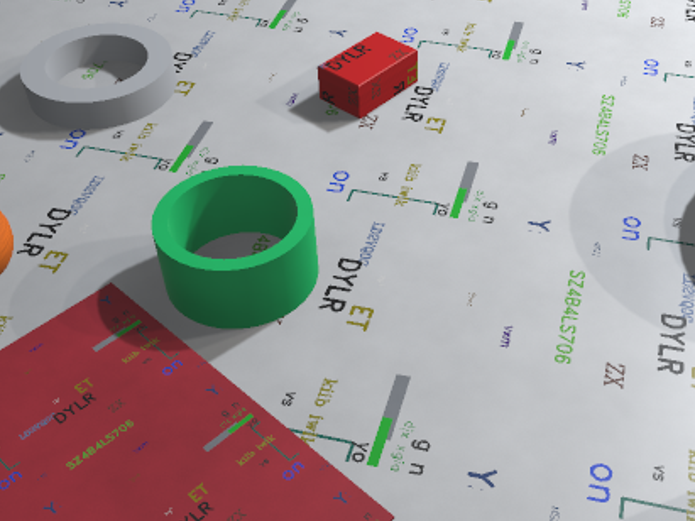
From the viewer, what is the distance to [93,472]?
1.616ft

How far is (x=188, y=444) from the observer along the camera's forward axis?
502mm

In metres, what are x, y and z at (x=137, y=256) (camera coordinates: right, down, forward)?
(-0.132, -0.003, 0.624)

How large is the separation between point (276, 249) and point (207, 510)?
0.15 meters

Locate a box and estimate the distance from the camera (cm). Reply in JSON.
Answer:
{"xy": [367, 75], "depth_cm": 71.2}

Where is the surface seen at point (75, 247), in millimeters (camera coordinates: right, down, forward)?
(-173, -8, 633)

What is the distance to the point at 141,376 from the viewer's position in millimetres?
536

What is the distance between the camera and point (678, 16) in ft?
2.68

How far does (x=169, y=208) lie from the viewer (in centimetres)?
58.2

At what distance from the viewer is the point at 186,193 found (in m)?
0.59

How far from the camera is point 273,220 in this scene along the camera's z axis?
623 millimetres

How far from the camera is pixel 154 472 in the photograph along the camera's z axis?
0.49 metres
